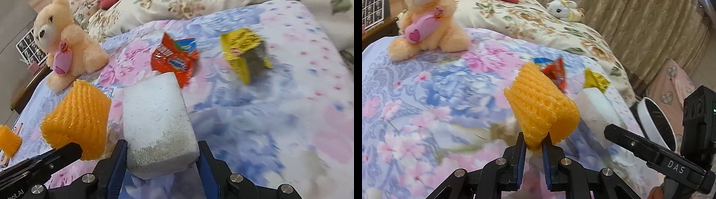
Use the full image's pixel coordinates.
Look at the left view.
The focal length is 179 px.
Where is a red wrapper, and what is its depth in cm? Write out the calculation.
Pixel: (175, 60)
Edges: (158, 45), (195, 68)
Size in the image = sqrt((195 - 158)**2 + (68 - 45)**2) = 44 px
True size ~ 5.6 cm
Distance from the camera = focal length * true size / size in the image = 179 * 5.6 / 44 = 22.8 cm
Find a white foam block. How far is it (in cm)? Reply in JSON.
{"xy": [159, 120], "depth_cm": 11.9}
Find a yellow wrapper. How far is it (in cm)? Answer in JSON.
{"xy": [244, 51], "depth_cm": 15.0}
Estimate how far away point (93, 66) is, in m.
0.367
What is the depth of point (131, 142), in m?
0.115
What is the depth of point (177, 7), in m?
0.467
